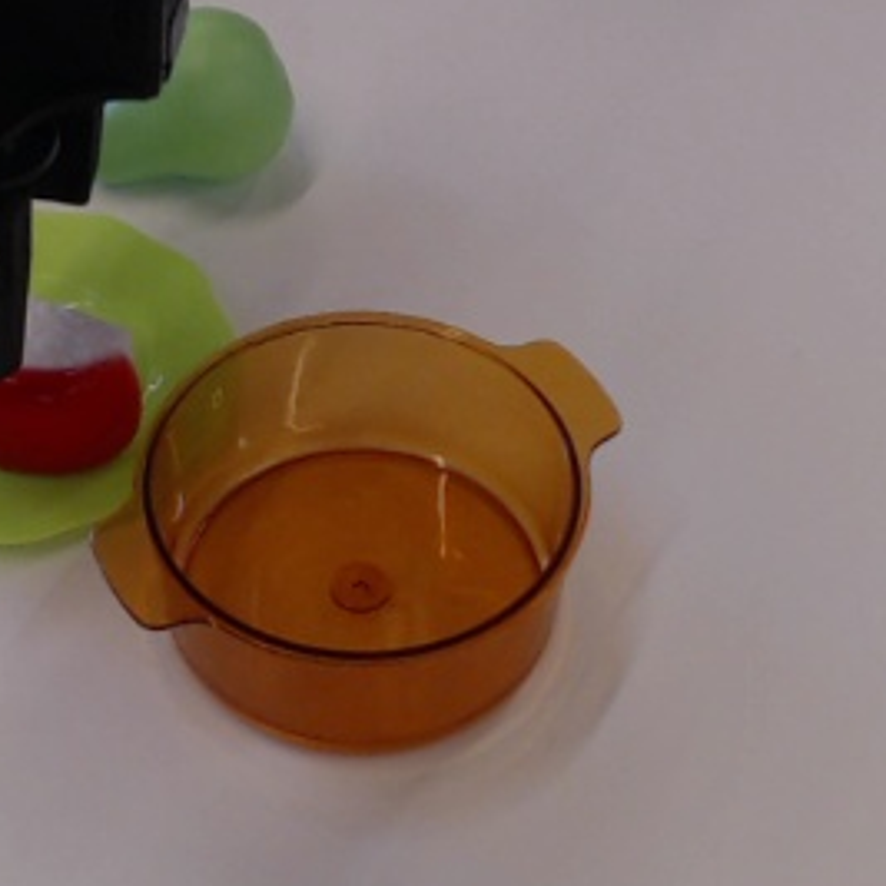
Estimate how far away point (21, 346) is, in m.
0.39
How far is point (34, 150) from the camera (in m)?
0.44
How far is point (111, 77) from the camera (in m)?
0.37
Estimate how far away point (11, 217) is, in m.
0.36
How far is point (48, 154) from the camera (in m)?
0.44
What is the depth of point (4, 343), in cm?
38.3
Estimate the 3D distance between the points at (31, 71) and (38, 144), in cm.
6.9
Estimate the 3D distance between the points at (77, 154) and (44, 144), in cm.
0.7
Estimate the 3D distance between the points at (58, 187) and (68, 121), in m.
0.02
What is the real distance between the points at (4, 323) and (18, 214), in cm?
2.4
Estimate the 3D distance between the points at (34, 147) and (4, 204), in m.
0.08
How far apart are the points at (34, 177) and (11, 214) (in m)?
0.08
